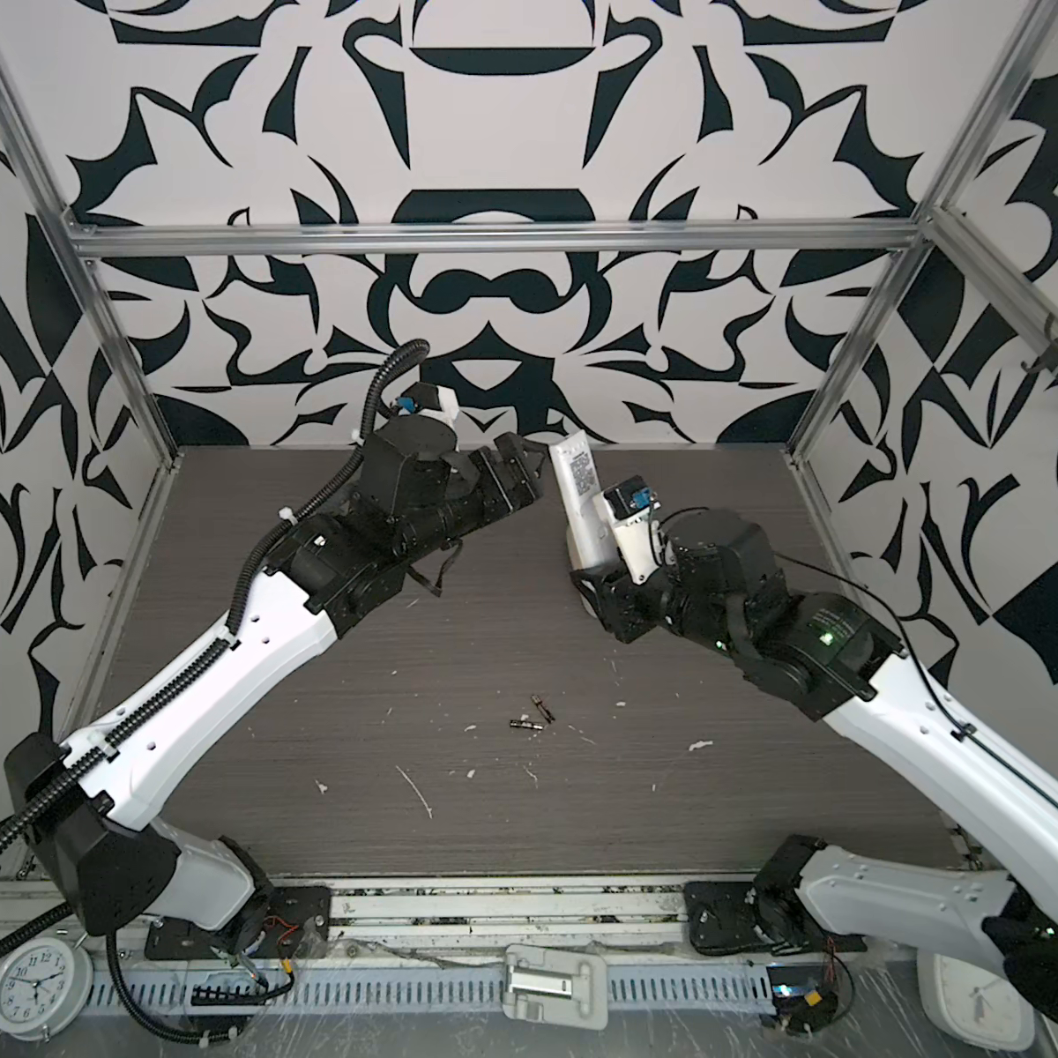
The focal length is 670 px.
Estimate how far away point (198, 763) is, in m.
0.454
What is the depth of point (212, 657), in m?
0.440
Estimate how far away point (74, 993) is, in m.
0.682
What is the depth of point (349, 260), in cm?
100.2
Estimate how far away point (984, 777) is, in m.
0.422
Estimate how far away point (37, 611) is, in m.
0.906
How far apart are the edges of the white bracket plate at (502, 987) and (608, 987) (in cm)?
11.2
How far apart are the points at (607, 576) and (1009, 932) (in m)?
0.370
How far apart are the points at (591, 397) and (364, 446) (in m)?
0.788
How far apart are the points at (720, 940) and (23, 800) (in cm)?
70.5
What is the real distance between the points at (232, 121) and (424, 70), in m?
0.252
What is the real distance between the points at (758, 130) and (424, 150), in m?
0.431
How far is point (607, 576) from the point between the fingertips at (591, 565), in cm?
9.1
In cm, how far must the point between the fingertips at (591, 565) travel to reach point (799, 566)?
20.0
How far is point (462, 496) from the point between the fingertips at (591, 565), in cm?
20.2
